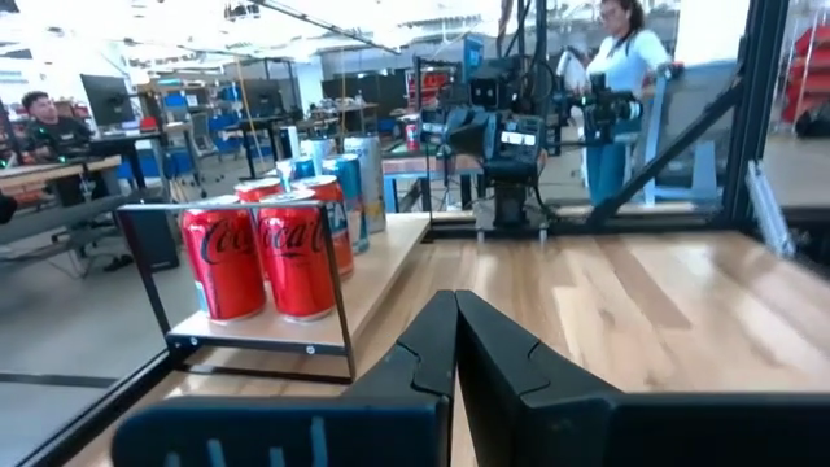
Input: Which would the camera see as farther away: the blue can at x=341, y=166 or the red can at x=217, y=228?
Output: the blue can
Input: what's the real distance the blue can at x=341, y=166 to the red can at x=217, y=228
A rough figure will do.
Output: approximately 21 cm
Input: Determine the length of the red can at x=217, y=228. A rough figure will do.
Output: approximately 12 cm
